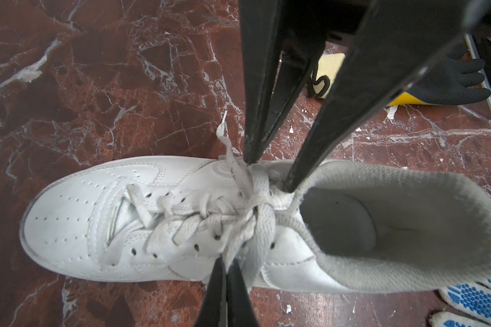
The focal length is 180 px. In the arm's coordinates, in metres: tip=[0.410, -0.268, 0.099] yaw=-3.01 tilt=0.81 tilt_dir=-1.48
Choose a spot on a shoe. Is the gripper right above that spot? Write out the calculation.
Shoe: pixel (167, 195)
Where the gripper would land: (221, 252)
Gap right in the picture ~ -0.036 m
Gap up in the picture ~ 0.037 m
Picture right, in the arm's axes = (cos(yaw), sin(yaw)) = (cos(-3.01), sin(-3.01)) = (-0.991, -0.131)
Picture up, in the arm's axes = (-sin(yaw), cos(yaw)) = (0.131, -0.991)
Move = gap right * picture right + gap up * picture up = -0.036 * (-0.991, -0.131) + 0.037 * (0.131, -0.991) = (0.041, -0.032) m
New position = tip + move = (0.410, -0.268) + (0.041, -0.032) = (0.451, -0.300) m
Distance to move = sqrt(0.041**2 + (-0.032)**2) = 0.052 m
Lined up (within 0.02 m)? 0.052 >= 0.02, so no
